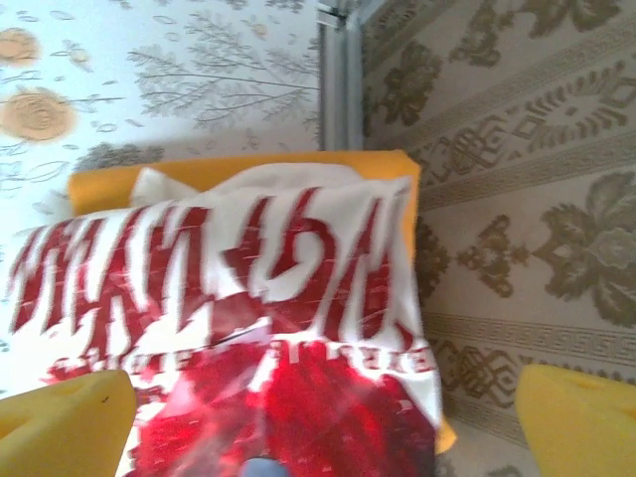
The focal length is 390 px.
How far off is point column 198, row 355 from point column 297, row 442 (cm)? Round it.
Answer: 5
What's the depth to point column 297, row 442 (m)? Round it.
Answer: 0.14
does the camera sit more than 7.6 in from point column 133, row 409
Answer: Nope.
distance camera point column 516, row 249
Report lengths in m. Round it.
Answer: 0.21
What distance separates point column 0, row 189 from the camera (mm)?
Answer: 200
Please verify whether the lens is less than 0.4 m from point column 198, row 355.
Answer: Yep.
